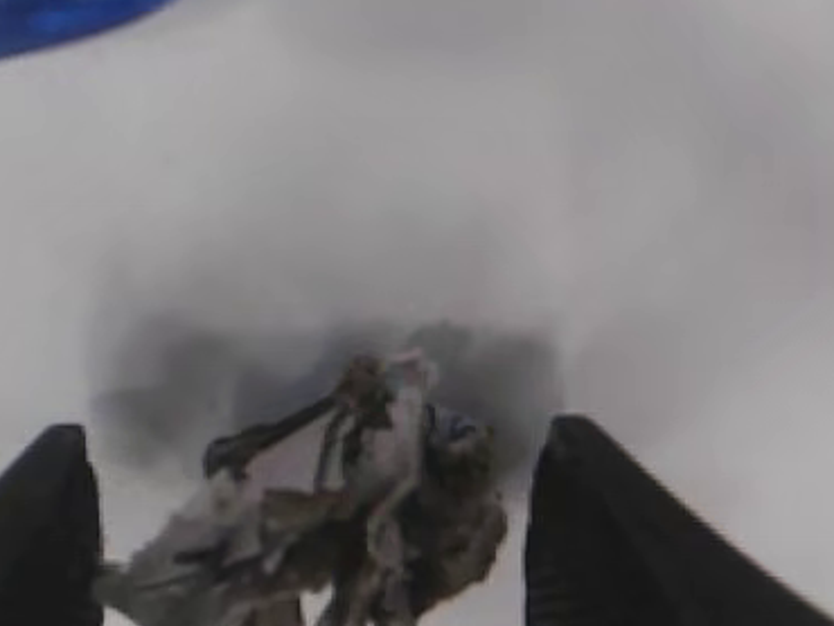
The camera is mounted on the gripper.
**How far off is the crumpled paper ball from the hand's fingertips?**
about 15 mm

